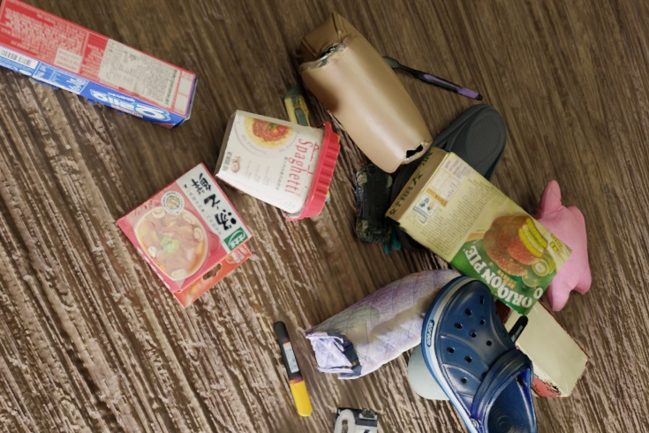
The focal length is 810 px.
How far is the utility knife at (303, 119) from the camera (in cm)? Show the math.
Edge pixels: (292, 86), (325, 201)
Real span across the line of sight ≈ 15.3 cm
Apparent span = √((325 − 292)² + (201 − 86)²) = 120 px
Depth = focal length × real span / apparent span = 810 × 15.3 / 120 = 103.3 cm
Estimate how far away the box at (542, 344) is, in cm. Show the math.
Edge pixels: (497, 303), (569, 395)
Real span across the line of sight ≈ 17.1 cm
Apparent span = √((569 − 497)² + (395 − 303)²) = 117 px
Depth = focal length × real span / apparent span = 810 × 17.1 / 117 = 118.4 cm
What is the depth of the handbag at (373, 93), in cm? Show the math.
Edge pixels: (311, 31), (419, 158)
Real span across the line of sight ≈ 20.8 cm
Apparent span = √((419 − 311)² + (158 − 31)²) = 167 px
Depth = focal length × real span / apparent span = 810 × 20.8 / 167 = 100.9 cm
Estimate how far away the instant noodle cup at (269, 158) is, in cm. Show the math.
Edge pixels: (221, 148), (332, 177)
Real span across the line of sight ≈ 13.6 cm
Apparent span = √((332 − 221)² + (177 − 148)²) = 115 px
Depth = focal length × real span / apparent span = 810 × 13.6 / 115 = 95.8 cm
